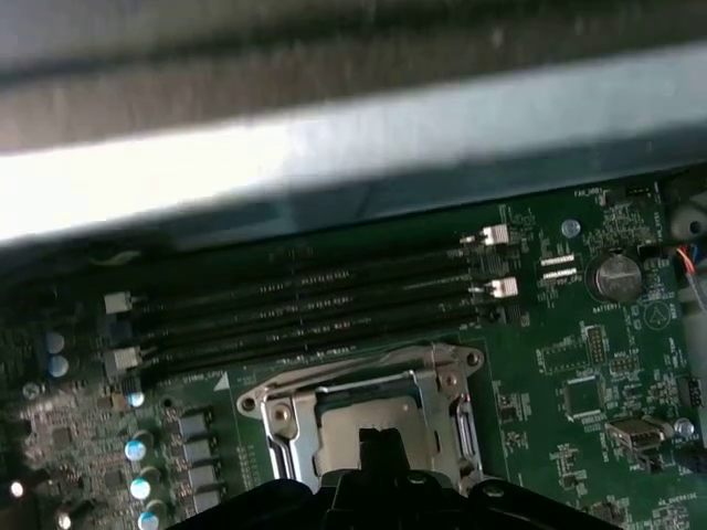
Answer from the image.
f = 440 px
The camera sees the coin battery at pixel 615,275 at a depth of 18.1 centimeters.
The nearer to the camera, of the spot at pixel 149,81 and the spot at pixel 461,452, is the spot at pixel 149,81.
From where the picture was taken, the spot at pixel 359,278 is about 17.8 centimeters away.
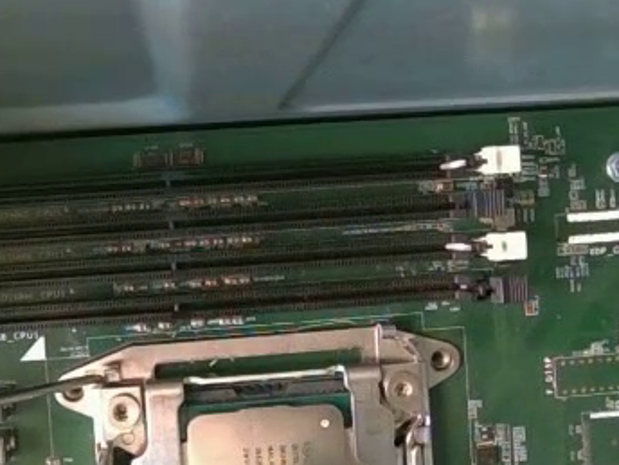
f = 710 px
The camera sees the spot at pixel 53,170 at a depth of 17.2 centimeters.
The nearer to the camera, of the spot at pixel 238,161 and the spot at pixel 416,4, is the spot at pixel 416,4.
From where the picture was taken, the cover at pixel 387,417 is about 17.9 centimeters away.
